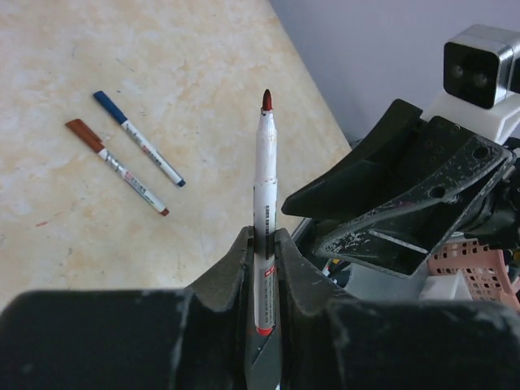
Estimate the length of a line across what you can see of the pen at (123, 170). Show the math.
Physical span ≈ 13.8 cm
Edges: (71, 121), (168, 212)
Apparent span = √((168 - 71)² + (212 - 121)²) = 133 px
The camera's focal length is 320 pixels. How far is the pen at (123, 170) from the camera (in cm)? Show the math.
Distance from the camera = focal length × physical span / apparent span = 320 × 13.8 / 133 = 33.2 cm
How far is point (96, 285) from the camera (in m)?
0.314
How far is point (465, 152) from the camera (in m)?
0.188
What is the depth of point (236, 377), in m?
0.074
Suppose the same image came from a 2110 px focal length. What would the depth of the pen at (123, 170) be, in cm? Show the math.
Distance from the camera = focal length × physical span / apparent span = 2110 × 13.8 / 133 = 218.9 cm
